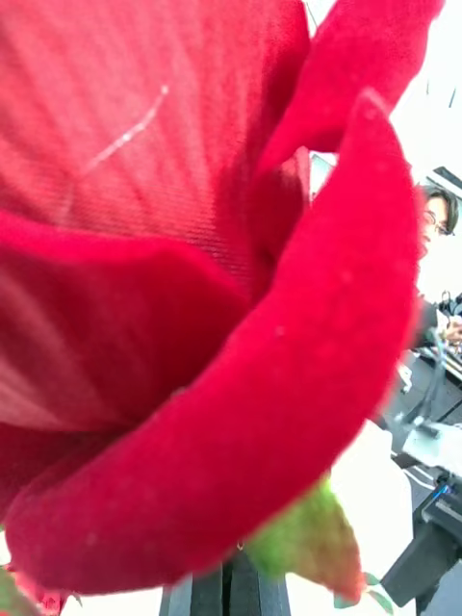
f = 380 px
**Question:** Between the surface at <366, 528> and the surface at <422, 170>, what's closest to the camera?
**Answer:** The surface at <366, 528>

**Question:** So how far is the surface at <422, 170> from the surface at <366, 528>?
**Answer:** 5.31 meters

